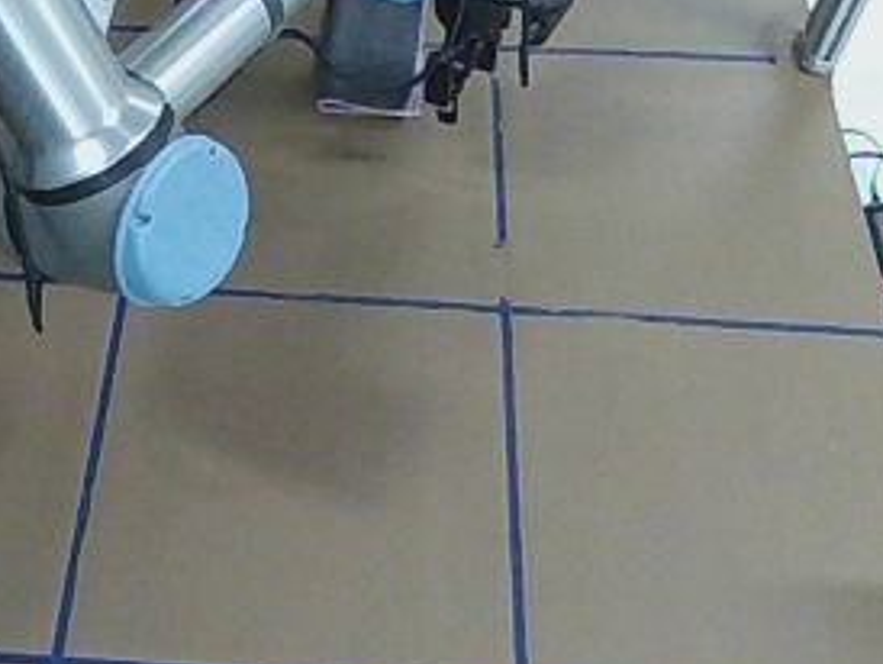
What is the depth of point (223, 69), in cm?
101.6
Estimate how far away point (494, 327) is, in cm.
122.2
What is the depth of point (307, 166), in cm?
134.8
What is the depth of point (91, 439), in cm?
114.8
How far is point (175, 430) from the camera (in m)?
1.152
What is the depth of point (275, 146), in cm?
136.6
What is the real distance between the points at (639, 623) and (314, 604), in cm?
28.5
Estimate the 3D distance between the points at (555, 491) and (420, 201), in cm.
37.3
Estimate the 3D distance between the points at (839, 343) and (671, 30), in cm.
47.8
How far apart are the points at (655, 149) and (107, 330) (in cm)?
65.8
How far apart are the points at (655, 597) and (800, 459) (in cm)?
21.6
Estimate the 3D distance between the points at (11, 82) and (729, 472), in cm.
76.7
